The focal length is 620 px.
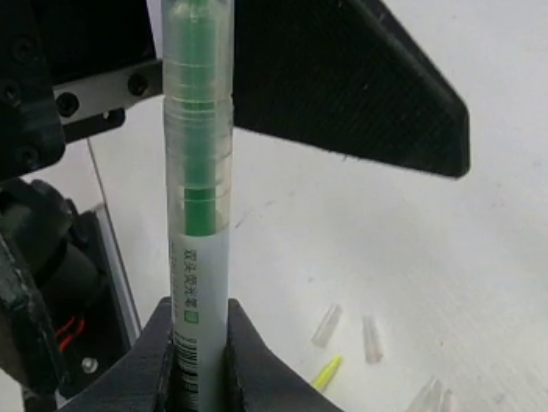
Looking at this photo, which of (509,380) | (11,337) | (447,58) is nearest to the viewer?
(11,337)

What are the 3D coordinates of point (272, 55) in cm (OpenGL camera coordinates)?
(-0.1, 3.4, -14.1)

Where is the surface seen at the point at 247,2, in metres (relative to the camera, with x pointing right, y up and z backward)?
(-0.006, 0.045, -0.138)

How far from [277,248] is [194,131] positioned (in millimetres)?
433

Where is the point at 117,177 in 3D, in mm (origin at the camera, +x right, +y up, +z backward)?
(-171, 31, -658)

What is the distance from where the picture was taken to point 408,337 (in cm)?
42.7

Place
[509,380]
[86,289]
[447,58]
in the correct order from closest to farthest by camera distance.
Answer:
[509,380], [86,289], [447,58]

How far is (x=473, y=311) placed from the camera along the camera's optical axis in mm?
422

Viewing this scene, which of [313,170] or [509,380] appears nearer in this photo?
[509,380]

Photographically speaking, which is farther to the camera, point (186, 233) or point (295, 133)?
point (295, 133)

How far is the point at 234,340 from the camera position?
0.116 m

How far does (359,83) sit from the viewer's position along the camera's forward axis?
0.428 feet

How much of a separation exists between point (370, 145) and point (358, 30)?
0.025 meters

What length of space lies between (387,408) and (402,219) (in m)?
0.150

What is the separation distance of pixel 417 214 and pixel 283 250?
0.110 meters

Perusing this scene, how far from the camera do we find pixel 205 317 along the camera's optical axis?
3.98 inches

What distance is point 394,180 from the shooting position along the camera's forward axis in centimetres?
51.3

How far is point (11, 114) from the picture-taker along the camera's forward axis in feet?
0.405

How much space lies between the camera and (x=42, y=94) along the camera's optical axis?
0.416ft

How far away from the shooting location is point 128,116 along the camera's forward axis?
0.720m

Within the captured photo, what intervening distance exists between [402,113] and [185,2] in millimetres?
64

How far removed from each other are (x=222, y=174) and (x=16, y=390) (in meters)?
0.519
